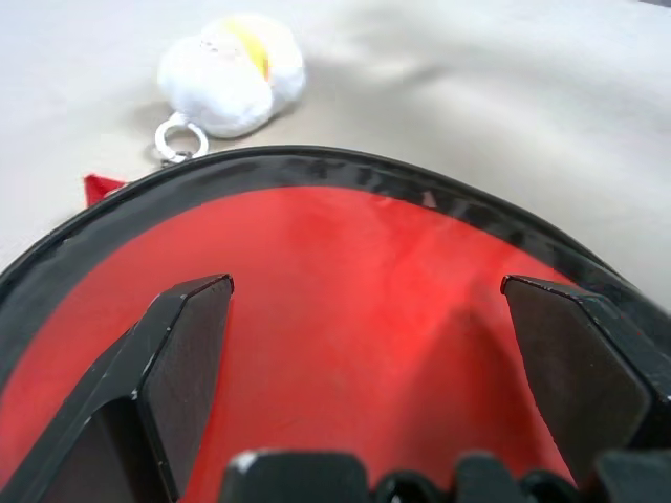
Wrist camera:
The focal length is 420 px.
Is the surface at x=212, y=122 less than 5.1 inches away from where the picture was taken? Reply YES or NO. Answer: NO
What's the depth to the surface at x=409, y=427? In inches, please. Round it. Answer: 4
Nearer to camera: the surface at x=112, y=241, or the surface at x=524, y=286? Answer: surface at x=524, y=286
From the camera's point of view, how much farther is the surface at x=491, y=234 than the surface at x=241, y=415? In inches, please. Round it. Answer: 2
